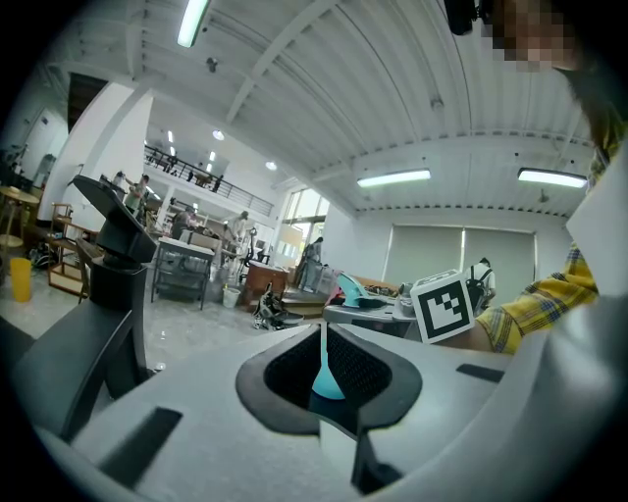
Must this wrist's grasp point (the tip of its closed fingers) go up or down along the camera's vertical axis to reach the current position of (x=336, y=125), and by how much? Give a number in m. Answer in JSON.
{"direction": "up", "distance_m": 1.817}

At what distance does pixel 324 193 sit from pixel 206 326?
11.025 ft

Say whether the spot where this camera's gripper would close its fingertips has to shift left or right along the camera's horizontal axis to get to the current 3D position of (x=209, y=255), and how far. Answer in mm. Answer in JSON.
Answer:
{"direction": "left", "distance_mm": 1525}

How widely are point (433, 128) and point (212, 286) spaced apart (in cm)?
387.4

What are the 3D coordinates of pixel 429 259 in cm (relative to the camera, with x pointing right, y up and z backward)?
(259.7, -23.5, -307.5)

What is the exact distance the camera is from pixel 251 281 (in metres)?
2.209

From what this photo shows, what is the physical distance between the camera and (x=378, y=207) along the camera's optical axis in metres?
3.949

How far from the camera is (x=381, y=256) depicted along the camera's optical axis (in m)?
3.821

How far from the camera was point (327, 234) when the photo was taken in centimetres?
514.7

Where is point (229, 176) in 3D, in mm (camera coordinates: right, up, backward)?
(-4637, 3707, -6440)

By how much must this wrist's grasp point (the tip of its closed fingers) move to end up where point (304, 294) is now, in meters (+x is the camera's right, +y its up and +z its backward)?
(-0.384, -1.048, -3.399)

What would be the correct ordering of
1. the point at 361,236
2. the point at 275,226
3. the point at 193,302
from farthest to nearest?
1. the point at 275,226
2. the point at 361,236
3. the point at 193,302

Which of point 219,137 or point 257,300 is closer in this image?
point 257,300

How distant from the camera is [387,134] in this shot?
1.687 meters

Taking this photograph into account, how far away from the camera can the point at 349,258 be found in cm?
439.7

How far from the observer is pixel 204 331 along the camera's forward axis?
123.8cm

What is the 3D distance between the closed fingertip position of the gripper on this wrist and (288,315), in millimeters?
2389

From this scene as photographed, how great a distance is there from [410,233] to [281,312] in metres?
3.502

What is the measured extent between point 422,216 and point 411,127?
7.750 feet

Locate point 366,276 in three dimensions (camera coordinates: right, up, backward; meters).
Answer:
(1.280, -0.763, -3.968)

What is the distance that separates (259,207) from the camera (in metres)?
7.142

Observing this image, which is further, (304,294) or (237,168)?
(237,168)

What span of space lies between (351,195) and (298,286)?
2875mm

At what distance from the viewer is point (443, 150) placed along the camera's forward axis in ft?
4.613

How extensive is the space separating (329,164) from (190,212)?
3.710 metres

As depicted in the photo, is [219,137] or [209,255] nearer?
[209,255]

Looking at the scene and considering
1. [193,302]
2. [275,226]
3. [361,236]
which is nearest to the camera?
[193,302]
